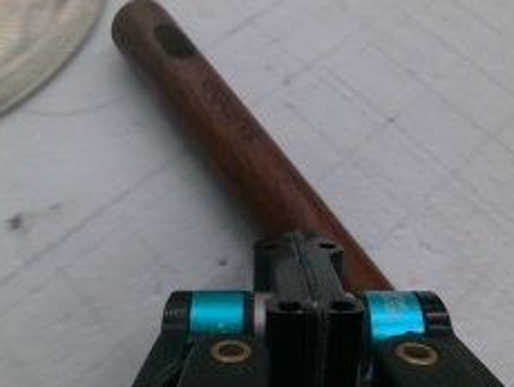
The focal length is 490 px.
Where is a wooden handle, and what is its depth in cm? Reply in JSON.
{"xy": [231, 117], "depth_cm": 12.4}
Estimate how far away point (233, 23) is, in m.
0.158
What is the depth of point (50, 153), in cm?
13.3
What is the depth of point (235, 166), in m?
0.117
